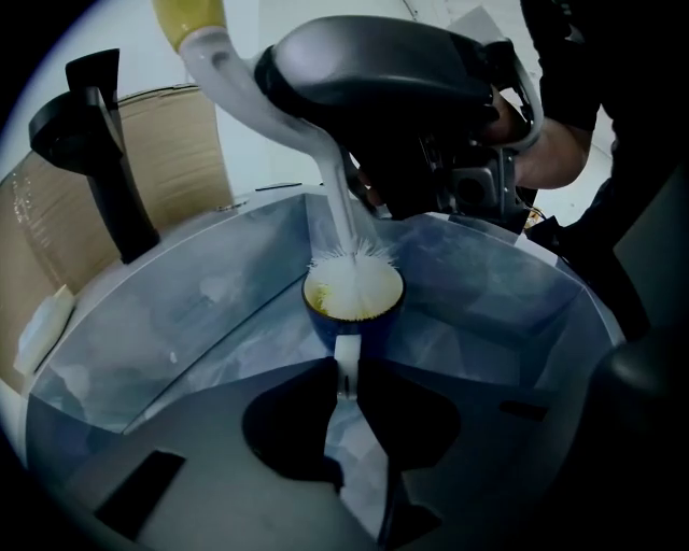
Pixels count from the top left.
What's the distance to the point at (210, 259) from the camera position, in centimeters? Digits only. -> 13.8
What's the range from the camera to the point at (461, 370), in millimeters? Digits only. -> 137
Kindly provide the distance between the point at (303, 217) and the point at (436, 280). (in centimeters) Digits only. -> 19.4
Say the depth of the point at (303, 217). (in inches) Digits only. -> 8.9
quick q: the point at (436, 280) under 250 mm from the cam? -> yes
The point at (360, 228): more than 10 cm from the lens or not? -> yes
